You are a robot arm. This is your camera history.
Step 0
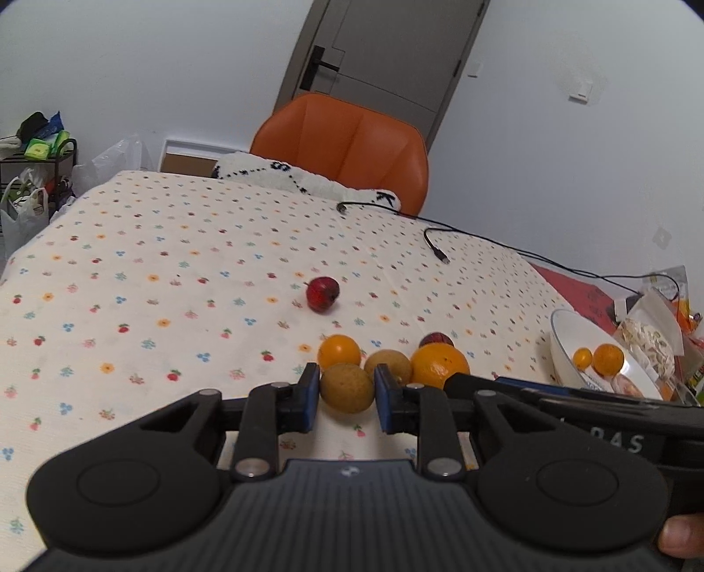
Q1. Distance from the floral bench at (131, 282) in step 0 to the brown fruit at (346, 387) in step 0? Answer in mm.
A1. 164 millimetres

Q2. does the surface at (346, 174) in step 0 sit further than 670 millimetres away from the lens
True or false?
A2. true

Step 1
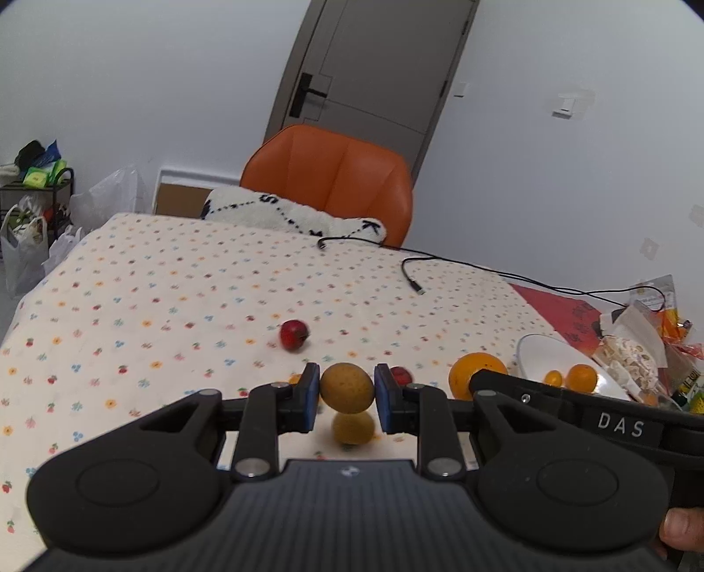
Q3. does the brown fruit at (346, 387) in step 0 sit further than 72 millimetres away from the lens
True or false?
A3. true

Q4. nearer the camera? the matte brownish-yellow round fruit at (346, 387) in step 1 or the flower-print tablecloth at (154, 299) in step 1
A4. the matte brownish-yellow round fruit

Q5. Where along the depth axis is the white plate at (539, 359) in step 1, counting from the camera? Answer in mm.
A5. 340 millimetres

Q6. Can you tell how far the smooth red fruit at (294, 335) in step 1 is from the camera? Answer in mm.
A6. 258 millimetres

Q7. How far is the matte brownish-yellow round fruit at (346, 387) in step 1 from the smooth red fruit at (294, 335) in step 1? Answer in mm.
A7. 130 millimetres

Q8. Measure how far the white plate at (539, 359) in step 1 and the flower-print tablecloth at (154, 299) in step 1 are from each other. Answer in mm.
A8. 417 millimetres

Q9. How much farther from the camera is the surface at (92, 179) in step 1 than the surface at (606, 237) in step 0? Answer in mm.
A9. 429 millimetres

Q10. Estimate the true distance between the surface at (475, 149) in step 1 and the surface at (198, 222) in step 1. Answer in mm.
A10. 1377 millimetres

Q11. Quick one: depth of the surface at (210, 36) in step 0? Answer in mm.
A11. 1051 millimetres

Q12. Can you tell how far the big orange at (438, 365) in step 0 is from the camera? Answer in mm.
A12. 184 millimetres

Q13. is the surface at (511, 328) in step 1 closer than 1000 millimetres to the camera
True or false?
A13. true

